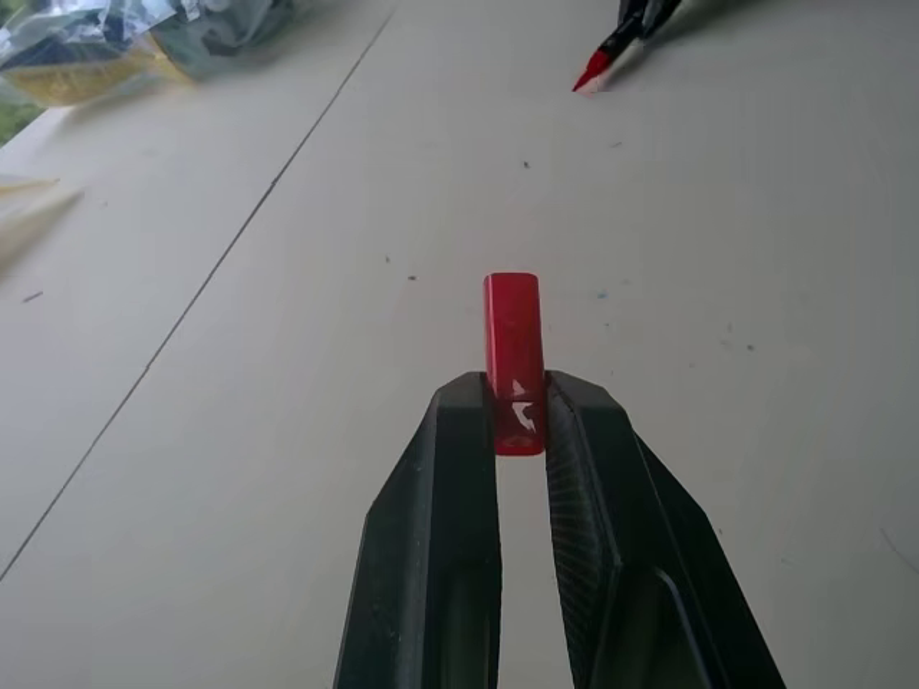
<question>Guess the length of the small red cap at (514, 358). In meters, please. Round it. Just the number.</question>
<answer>0.03</answer>
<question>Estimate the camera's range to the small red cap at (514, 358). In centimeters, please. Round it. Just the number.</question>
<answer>10</answer>
